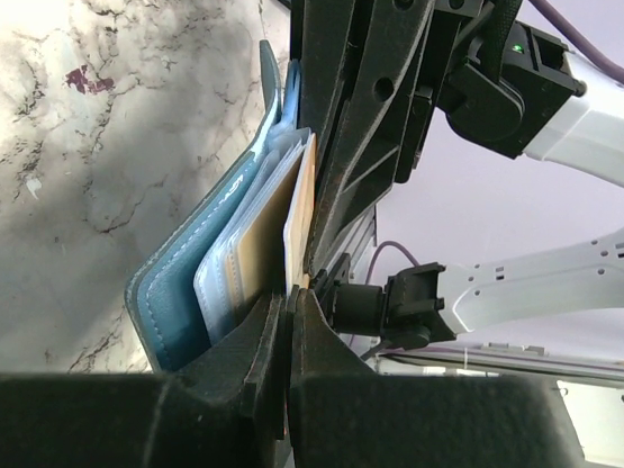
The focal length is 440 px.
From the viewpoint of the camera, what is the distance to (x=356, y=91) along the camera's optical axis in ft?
0.59

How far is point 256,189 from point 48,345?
10.5 cm

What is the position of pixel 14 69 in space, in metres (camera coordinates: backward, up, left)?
(-0.147, 0.055, 0.100)

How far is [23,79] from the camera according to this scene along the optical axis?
15.0cm

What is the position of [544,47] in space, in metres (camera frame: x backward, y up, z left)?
(-0.278, 0.117, -0.147)

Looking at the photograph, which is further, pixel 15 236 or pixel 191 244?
pixel 15 236

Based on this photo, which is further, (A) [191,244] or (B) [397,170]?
(B) [397,170]

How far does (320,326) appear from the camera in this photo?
0.10 metres

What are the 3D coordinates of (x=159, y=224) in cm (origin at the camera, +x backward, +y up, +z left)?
(-22.6, 0.5, 7.9)

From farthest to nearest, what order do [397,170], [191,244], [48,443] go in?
1. [397,170]
2. [191,244]
3. [48,443]

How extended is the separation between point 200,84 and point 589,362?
834 millimetres

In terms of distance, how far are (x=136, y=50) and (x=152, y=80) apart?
16 millimetres

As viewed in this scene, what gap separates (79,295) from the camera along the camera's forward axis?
0.18 m

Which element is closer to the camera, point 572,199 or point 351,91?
point 351,91

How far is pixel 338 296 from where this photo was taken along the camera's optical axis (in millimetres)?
530

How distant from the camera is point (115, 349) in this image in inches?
7.83

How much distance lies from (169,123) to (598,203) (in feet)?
2.33

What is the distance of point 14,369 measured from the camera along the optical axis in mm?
151

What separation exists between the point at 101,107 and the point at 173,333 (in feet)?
0.40

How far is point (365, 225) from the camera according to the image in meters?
0.76

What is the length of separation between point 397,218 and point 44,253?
694 mm

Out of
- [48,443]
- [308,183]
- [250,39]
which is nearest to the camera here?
[48,443]

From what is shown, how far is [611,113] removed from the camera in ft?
0.89
